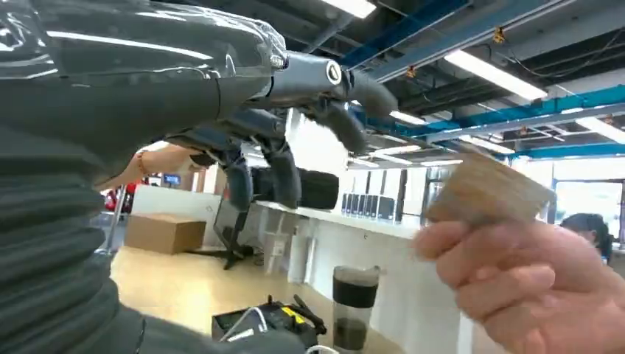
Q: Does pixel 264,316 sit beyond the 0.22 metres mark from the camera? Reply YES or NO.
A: YES
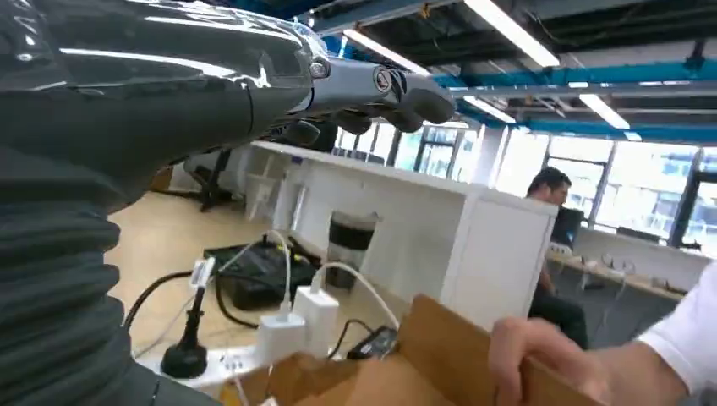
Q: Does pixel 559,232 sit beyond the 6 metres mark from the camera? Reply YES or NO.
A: NO
